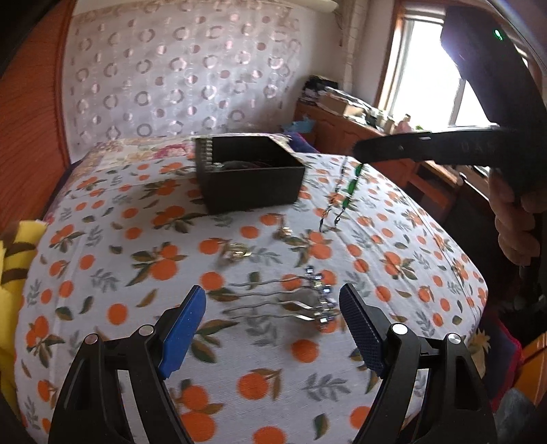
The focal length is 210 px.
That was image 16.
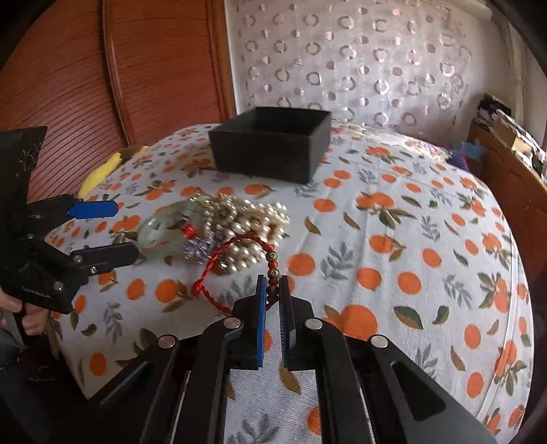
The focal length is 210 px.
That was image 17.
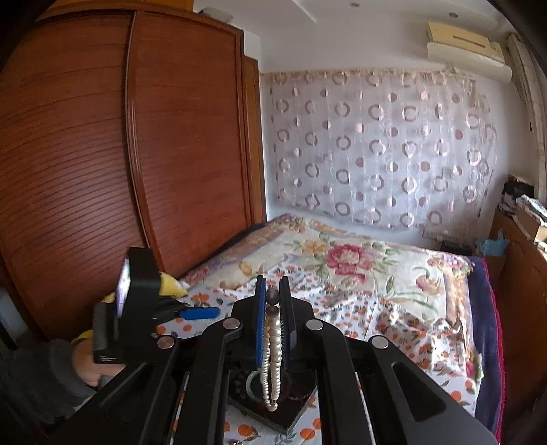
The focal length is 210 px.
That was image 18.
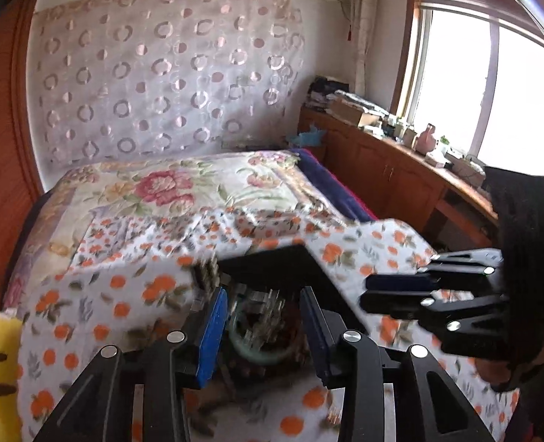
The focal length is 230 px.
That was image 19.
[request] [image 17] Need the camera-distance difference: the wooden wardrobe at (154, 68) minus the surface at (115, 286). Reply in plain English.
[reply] Relative to the surface at (115, 286), the wooden wardrobe at (154, 68) is further back by 19.8 inches.
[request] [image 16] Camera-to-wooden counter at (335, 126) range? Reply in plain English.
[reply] Seen from the camera, the wooden counter at (335, 126) lies at a depth of 64.8 inches.
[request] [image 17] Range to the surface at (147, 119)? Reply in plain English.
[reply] The camera's distance to the surface at (147, 119) comes out to 29.8 inches.
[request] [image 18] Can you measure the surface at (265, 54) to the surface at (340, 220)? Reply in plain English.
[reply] The estimated distance from the surface at (340, 220) to the surface at (265, 54) is 81.2 inches.
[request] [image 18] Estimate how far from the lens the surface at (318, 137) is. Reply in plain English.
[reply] From where the picture was taken, the surface at (318, 137) is about 73.7 inches away.
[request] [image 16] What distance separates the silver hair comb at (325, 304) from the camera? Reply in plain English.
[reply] Measured from the camera, the silver hair comb at (325, 304) is 7.1 inches away.
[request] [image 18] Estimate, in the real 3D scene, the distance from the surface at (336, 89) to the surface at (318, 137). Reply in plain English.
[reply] The surface at (318, 137) lies at a distance from the surface at (336, 89) of about 21.1 inches.
